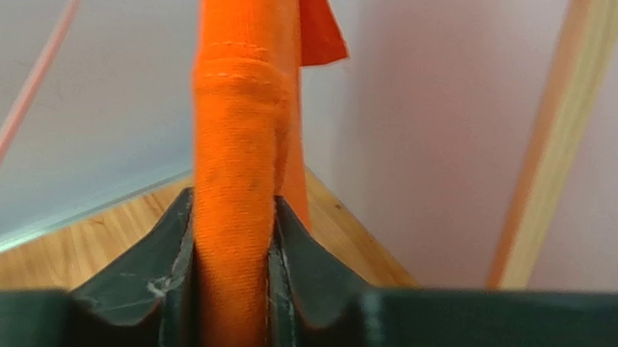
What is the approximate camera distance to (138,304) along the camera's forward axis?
0.244 feet

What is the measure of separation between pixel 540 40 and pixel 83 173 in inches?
22.75

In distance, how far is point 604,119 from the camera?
34.9cm

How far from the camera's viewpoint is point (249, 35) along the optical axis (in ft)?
0.366

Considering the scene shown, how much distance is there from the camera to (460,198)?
1.625 ft

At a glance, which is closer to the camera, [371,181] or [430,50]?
[430,50]

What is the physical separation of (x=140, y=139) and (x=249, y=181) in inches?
26.20

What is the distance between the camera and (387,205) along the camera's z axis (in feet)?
1.984

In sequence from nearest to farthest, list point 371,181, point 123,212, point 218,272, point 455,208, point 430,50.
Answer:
point 218,272, point 430,50, point 455,208, point 371,181, point 123,212

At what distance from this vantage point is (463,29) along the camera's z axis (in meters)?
0.415

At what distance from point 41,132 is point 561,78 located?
0.602 metres

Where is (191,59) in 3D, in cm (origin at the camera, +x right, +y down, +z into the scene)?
(-15.8, -15.3, 71.0)

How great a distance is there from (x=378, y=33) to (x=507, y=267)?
0.268m

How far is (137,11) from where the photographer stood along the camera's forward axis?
0.628m

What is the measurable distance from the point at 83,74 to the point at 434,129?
41.8cm

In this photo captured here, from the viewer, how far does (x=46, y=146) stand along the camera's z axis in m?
0.658

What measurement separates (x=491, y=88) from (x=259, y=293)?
0.353m

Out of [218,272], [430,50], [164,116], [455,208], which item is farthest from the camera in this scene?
[164,116]

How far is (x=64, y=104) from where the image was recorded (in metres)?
0.642

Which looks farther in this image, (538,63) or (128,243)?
(128,243)

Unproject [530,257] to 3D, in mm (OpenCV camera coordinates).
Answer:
(110, 42, 292)

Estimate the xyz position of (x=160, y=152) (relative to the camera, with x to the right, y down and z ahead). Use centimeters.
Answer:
(-21.5, -3.0, 76.5)

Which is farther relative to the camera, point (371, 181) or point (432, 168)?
point (371, 181)
